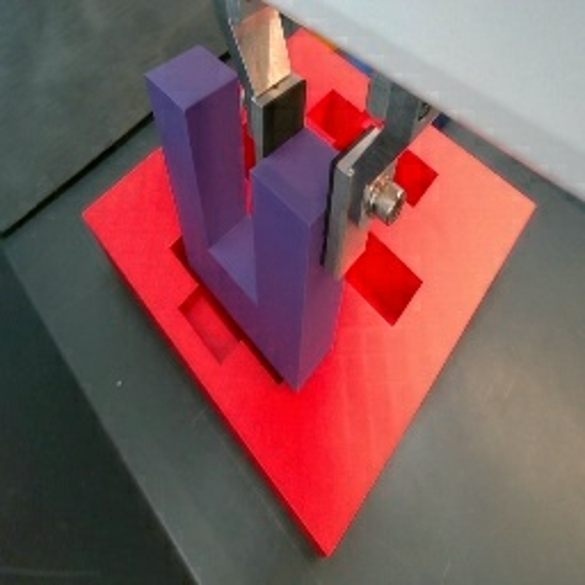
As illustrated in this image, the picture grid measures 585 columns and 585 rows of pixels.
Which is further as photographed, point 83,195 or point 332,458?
point 83,195

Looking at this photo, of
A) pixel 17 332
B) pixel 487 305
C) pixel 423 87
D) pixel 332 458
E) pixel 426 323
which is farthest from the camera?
pixel 487 305

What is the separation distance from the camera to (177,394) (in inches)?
10.06

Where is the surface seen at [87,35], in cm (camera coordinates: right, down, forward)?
(-18.1, -17.8, 32.4)

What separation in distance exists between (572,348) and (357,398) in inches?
7.46

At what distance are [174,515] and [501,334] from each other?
255mm

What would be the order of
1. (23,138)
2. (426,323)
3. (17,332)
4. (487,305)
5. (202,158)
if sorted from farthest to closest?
(23,138) → (487,305) → (17,332) → (426,323) → (202,158)

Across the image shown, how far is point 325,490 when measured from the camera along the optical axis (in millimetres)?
183

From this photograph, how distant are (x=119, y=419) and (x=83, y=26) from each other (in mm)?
267

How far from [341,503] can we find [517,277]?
217 mm

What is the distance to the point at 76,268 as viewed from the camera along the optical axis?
0.297 metres

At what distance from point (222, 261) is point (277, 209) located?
7.5 centimetres

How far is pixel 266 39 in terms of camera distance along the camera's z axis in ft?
0.407

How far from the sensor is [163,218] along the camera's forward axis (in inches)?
9.80

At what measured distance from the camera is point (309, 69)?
1.012 ft

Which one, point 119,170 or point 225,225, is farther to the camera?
point 119,170

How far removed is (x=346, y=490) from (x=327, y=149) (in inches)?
4.97

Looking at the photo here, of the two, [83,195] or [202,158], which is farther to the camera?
[83,195]

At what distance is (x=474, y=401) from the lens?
253 millimetres

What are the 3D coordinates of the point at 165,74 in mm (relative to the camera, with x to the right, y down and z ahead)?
(-54, -75, 161)

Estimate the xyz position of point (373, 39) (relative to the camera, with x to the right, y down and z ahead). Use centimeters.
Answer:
(1.8, -3.9, 7.3)

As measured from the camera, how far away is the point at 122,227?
24.6cm

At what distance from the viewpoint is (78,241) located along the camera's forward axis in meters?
0.308
